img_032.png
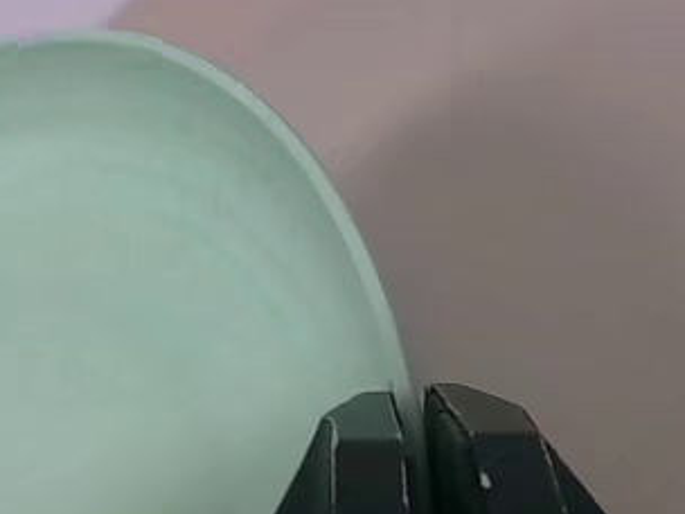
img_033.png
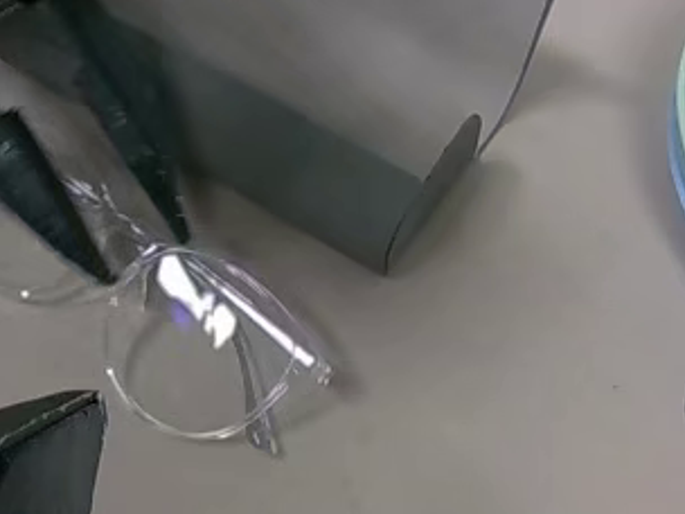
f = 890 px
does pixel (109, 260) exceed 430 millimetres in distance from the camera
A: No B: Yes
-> A
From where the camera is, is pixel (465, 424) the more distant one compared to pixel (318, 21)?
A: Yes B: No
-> B
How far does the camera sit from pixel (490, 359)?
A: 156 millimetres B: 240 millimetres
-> B
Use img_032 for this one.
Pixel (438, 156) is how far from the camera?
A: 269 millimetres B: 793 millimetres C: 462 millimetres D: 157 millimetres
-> A
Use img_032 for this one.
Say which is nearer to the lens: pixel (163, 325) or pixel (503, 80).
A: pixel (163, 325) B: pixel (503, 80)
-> A
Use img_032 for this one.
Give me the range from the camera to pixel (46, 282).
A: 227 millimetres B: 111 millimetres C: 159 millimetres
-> C
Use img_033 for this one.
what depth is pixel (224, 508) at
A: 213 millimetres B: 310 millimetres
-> A
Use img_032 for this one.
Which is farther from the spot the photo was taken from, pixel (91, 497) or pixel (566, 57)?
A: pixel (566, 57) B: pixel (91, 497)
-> A
